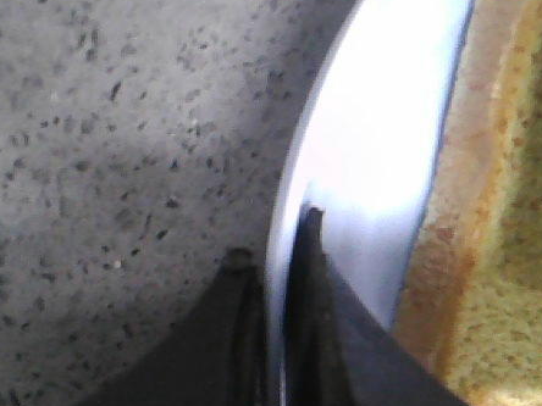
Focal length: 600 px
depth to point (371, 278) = 0.148 m
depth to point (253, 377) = 0.104 m
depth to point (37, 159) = 0.120 m
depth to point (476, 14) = 0.140 m
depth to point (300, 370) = 0.100 m
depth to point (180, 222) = 0.133 m
